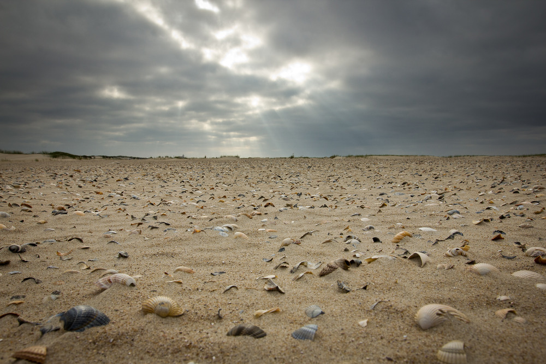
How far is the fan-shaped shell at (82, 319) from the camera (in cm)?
28.0
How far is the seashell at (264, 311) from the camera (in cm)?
29.8
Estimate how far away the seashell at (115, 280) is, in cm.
34.5
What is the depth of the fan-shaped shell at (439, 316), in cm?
27.8
